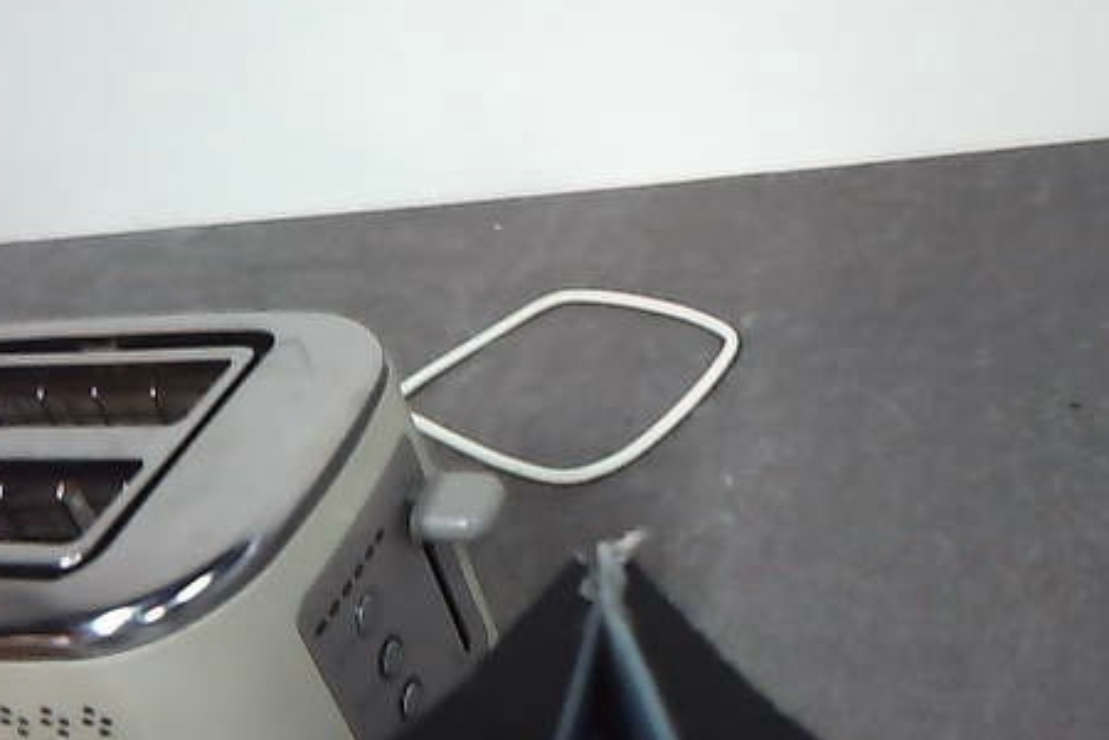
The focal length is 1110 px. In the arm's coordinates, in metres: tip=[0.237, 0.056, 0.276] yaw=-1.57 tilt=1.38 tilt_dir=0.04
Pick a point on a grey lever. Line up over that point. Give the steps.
Grey lever: at (457, 501)
Where the gripper would land: below the picture
Gap right in the picture ≈ -0.080 m
Gap up in the picture ≈ 0.183 m
Picture right, in the arm's axes = (cos(yaw), sin(yaw)) = (cos(-1.57), sin(-1.57)) = (0.001, -1.000)
Picture up, in the arm's axes = (-sin(yaw), cos(yaw)) = (1.000, 0.001)
Move = gap right × picture right + gap up × picture up = -0.080 × (0.001, -1.000) + 0.183 × (1.000, 0.001) = (0.183, 0.080) m
Goal = tip + move = (0.237, 0.056) + (0.183, 0.080) = (0.420, 0.136) m
Length of the move = √(0.183² + 0.080²) = 0.200 m
Already lined up (within 0.02 m)? 0.200 ≥ 0.02, so no
